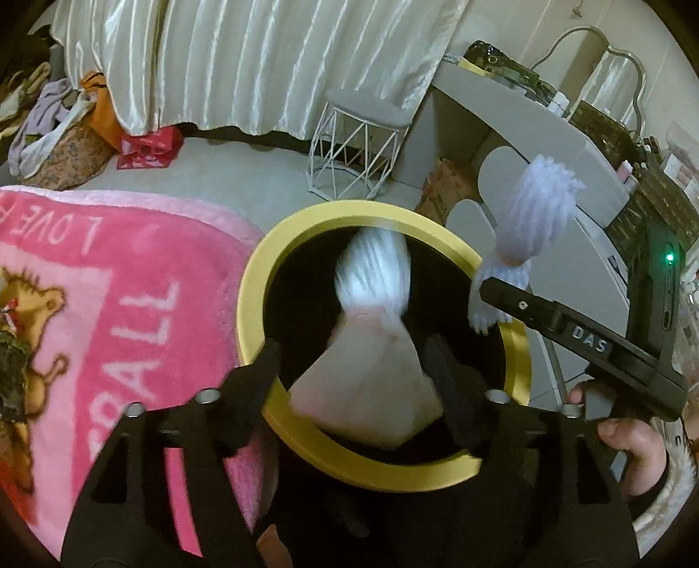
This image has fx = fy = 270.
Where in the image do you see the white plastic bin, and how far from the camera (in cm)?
I don't see the white plastic bin anywhere in the frame.

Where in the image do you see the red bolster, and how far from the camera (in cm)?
I don't see the red bolster anywhere in the frame.

